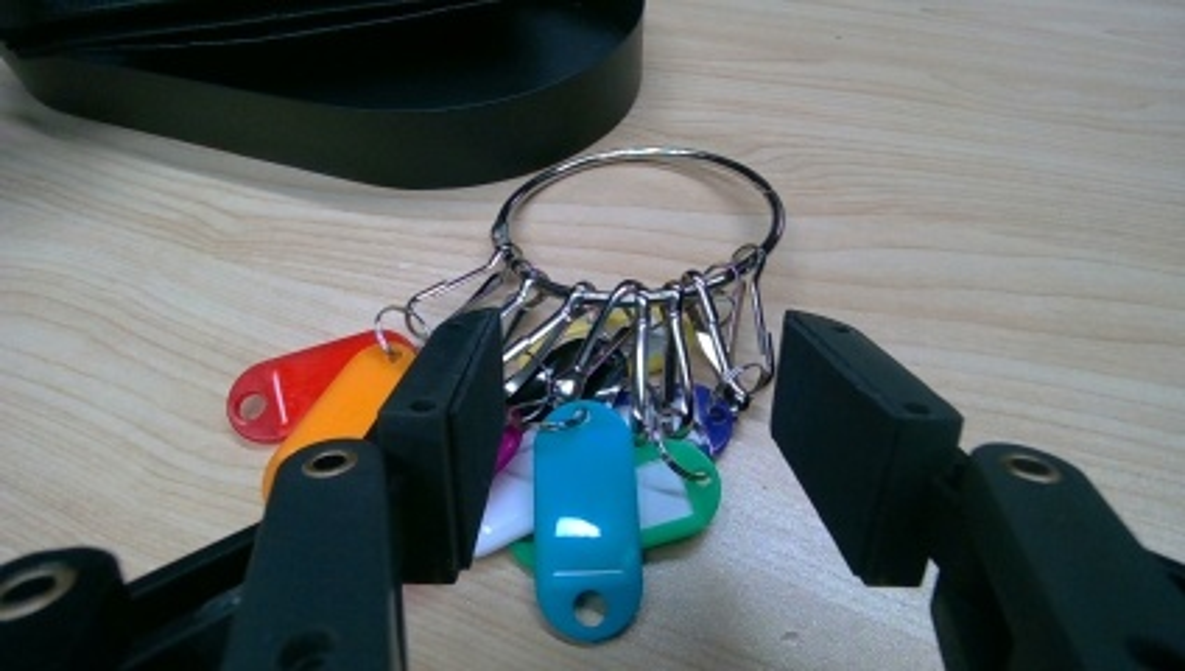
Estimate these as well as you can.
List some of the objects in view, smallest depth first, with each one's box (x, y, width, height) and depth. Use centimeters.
blue plastic key tag: [534, 400, 109, 243], 12.6 cm
green plastic key tag: [511, 439, 210, 131], 12.9 cm
white plastic key tag: [475, 428, 62, 131], 12.9 cm
orange plastic key tag: [263, 341, 153, 157], 14.5 cm
red plastic key tag: [226, 330, 188, 115], 15.1 cm
black plastic tray: [0, 0, 646, 187], 24.5 cm

